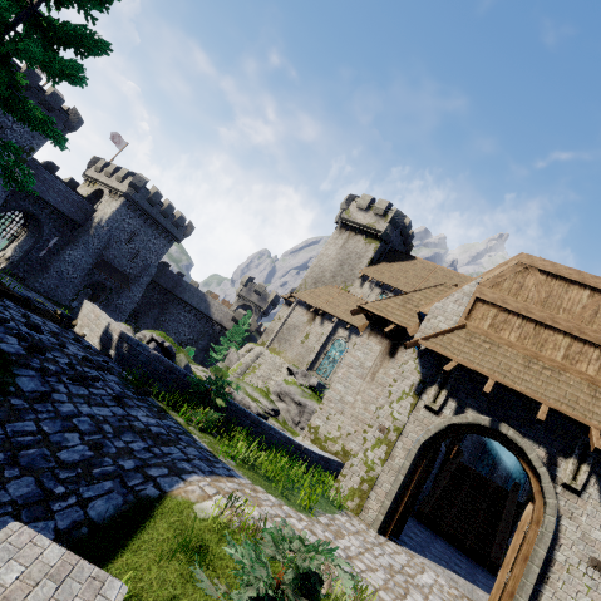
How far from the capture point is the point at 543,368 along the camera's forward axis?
10.5 metres

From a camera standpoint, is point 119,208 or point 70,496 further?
point 119,208

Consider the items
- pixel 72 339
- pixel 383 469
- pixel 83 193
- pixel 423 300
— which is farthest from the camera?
pixel 83 193

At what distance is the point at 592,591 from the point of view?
28.2 feet

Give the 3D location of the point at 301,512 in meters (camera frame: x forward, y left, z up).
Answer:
(8.26, -0.07, -4.14)

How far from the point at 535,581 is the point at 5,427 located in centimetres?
1058

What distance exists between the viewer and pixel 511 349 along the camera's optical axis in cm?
1105

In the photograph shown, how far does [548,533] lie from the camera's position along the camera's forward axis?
907 cm

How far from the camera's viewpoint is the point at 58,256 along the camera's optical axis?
48.0 m

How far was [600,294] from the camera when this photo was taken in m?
10.8

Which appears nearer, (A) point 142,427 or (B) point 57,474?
(B) point 57,474

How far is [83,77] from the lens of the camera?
9648 millimetres

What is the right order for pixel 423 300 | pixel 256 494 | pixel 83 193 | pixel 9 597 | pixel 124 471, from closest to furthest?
pixel 9 597, pixel 124 471, pixel 256 494, pixel 423 300, pixel 83 193

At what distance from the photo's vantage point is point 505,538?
646 inches

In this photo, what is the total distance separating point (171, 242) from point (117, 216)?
28.8 feet

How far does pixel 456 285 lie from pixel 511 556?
10.5 m

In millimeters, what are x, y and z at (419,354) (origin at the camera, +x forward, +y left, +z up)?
(12005, -3636, -1597)

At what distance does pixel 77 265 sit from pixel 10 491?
48206mm

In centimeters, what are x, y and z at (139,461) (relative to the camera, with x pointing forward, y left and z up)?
(660, 243, -244)

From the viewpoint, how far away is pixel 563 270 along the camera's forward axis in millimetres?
11390

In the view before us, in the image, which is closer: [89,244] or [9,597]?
[9,597]

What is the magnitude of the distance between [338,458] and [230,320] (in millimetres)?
48767

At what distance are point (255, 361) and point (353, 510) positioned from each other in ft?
89.3
